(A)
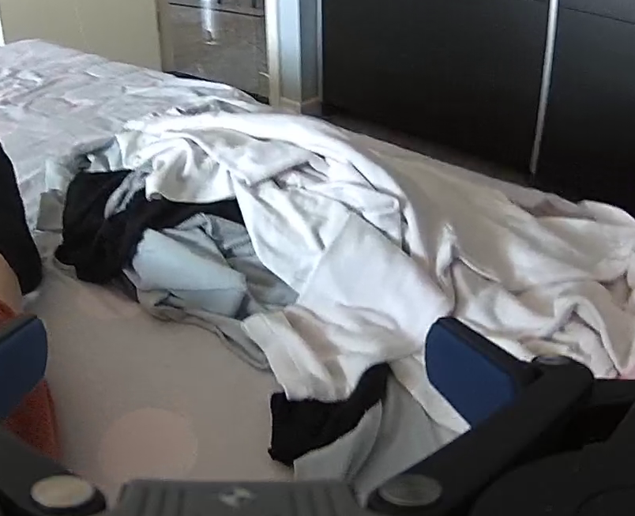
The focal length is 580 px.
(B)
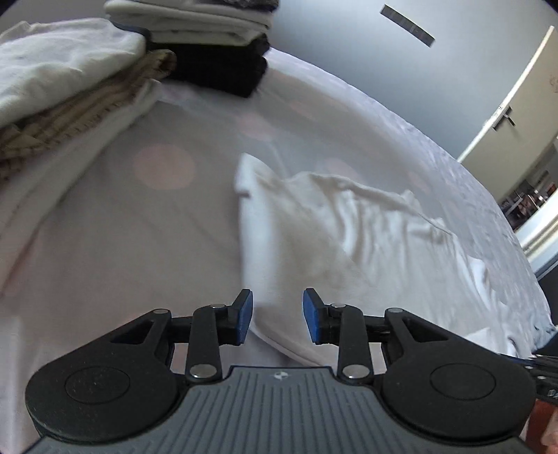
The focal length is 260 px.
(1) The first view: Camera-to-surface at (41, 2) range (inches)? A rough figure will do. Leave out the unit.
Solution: 79
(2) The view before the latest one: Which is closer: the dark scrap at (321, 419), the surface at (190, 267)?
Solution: dark scrap at (321, 419)
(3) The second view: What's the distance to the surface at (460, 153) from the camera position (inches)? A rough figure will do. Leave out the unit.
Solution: 69
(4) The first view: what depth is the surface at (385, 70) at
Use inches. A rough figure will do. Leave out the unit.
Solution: 75
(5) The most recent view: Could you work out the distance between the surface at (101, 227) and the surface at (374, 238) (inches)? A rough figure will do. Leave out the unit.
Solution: 12
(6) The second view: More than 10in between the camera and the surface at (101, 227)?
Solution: nope
